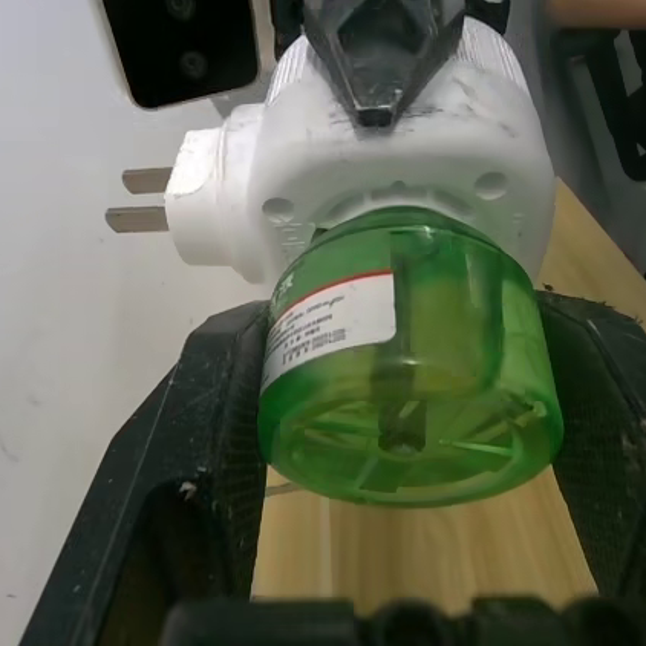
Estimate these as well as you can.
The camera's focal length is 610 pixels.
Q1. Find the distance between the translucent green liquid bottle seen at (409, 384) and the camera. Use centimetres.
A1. 7.0

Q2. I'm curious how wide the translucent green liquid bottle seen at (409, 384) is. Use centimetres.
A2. 3.6

